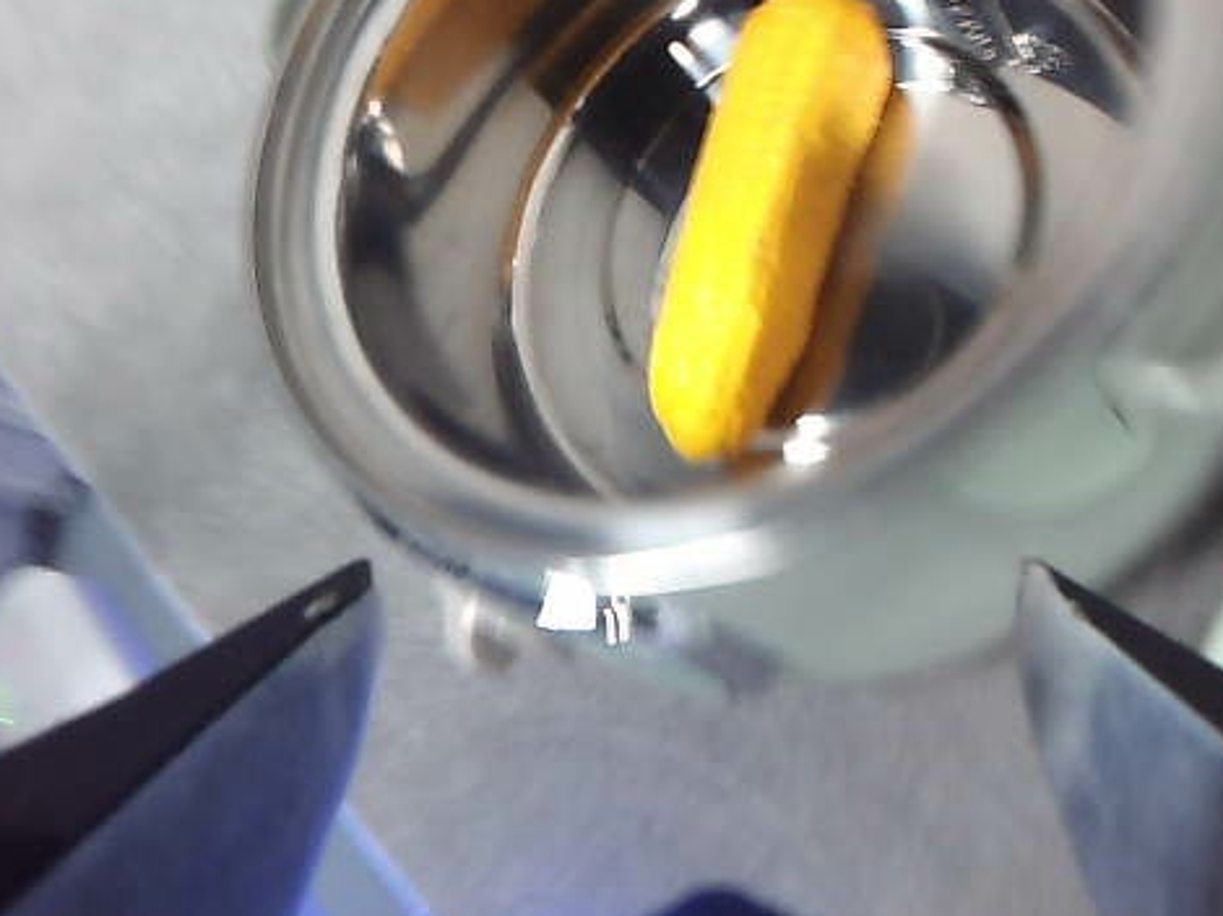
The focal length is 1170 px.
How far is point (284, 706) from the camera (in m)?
0.10
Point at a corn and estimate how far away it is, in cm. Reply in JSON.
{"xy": [810, 79], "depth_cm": 30.1}
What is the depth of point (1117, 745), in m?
0.10
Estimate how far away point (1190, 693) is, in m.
0.10
